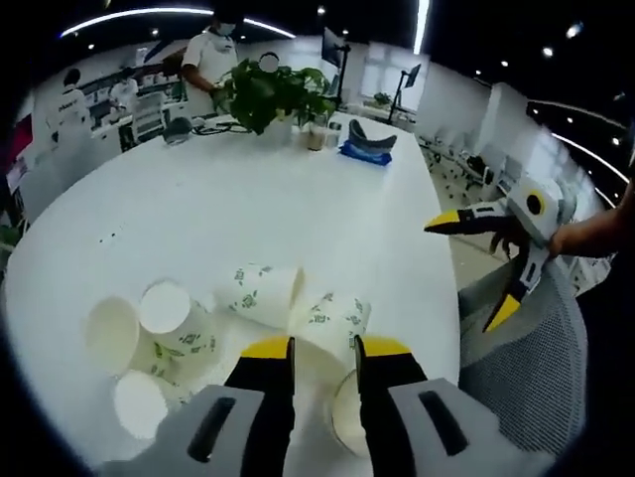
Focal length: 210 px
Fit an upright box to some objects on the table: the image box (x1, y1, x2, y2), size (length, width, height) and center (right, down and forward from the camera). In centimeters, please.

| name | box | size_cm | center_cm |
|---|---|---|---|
| white paper cup | [140, 280, 220, 362] | [6.1, 5.1, 8.7] | [-12.3, 8.8, 15.0] |
| white paper cup | [214, 263, 304, 330] | [7.9, 4.8, 7.4] | [-6.1, 6.4, 20.0] |

